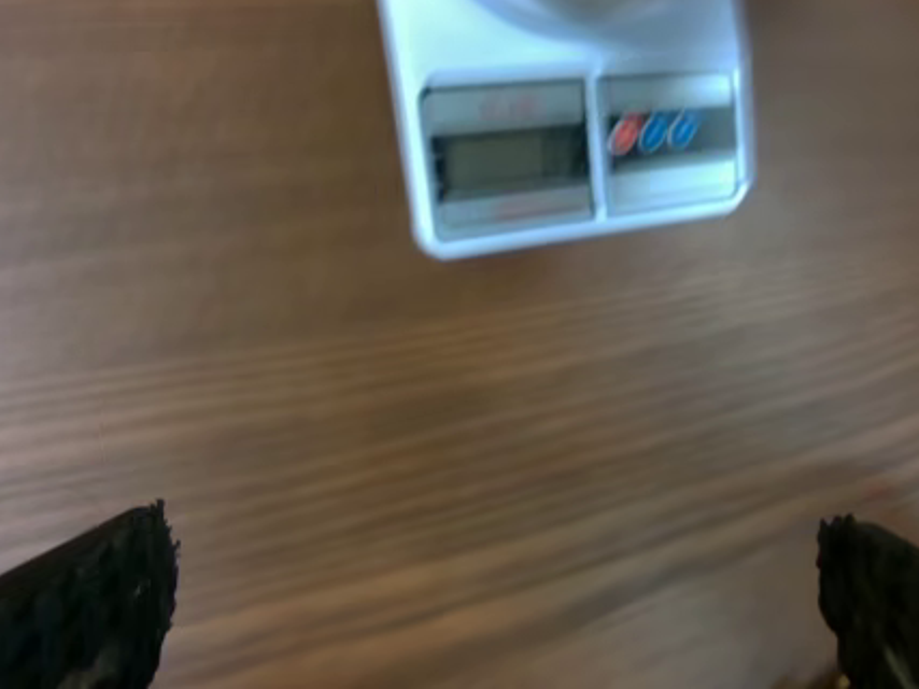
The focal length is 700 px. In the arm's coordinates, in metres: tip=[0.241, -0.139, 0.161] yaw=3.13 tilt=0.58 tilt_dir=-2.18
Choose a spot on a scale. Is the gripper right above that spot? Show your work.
Scale: at (577, 110)
Spot straight below the gripper: (346, 398)
Error right in the picture ≈ 0.085 m
Error up in the picture ≈ 0.112 m
Picture right, in the arm's axes = (cos(yaw), sin(yaw)) = (cos(3.13), sin(3.13)) = (-1.000, 0.012)
Picture up, in the arm's axes = (-sin(yaw), cos(yaw)) = (-0.012, -1.000)
Move = error right × picture right + error up × picture up = 0.085 × (-1.000, 0.012) + 0.112 × (-0.012, -1.000) = (-0.086, -0.111) m
New position = tip + move = (0.241, -0.139) + (-0.086, -0.111) = (0.155, -0.250) m
Distance to move = √((-0.086)² + (-0.111)²) = 0.140 m
Lined up (within 0.02 m)? 0.140 ≥ 0.02, so no
